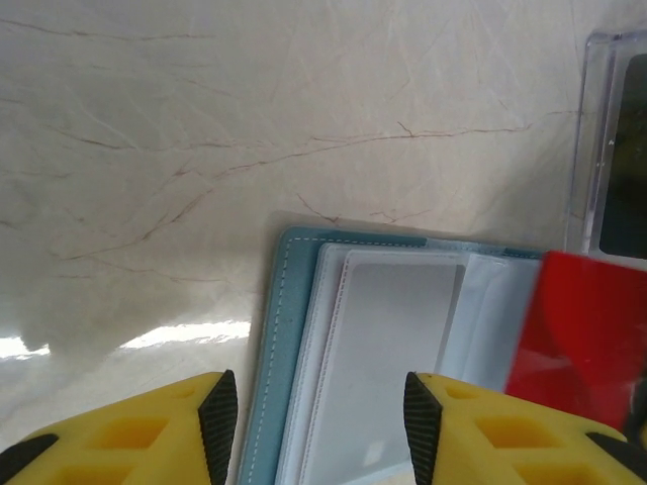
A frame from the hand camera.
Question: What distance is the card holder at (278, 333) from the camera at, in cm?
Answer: 12.3

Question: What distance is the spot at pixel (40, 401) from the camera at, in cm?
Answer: 10.1

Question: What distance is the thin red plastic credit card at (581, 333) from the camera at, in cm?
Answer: 13.8

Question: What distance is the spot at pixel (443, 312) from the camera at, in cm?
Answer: 15.7

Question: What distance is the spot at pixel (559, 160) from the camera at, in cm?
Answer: 17.4

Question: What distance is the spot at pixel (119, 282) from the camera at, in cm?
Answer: 10.3

